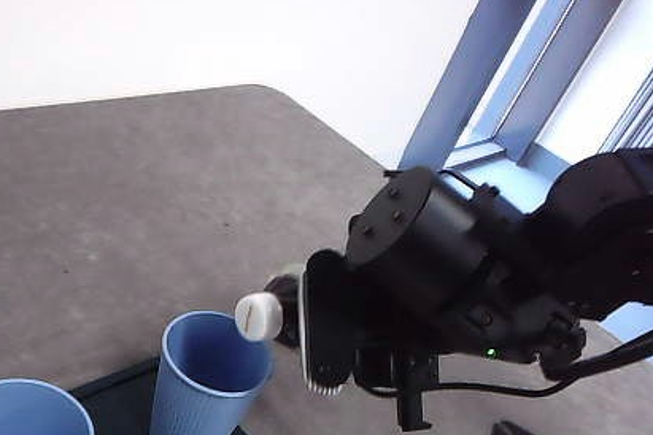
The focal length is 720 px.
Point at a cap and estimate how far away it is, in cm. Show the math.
Position in the image: (259, 315)
Opposite edges: (258, 292), (258, 340)
Apparent span = 340 - 292 = 48 px
True span ≈ 3.0 cm
Depth = focal length · true span / apparent span = 720 · 3.0 / 48 = 45.0 cm
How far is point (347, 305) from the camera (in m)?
0.404
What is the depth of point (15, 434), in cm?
46.3
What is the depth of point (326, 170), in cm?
106.3
